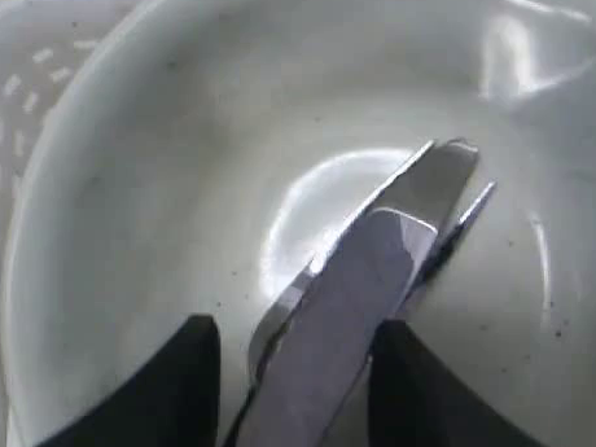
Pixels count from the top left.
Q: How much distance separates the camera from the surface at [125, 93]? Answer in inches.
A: About 5 in
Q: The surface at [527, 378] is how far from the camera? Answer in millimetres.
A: About 130 mm
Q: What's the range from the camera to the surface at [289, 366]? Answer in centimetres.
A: About 12 cm
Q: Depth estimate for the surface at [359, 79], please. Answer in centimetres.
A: About 13 cm
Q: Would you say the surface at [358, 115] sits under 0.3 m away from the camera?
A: Yes
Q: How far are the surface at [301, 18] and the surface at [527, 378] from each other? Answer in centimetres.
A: About 8 cm
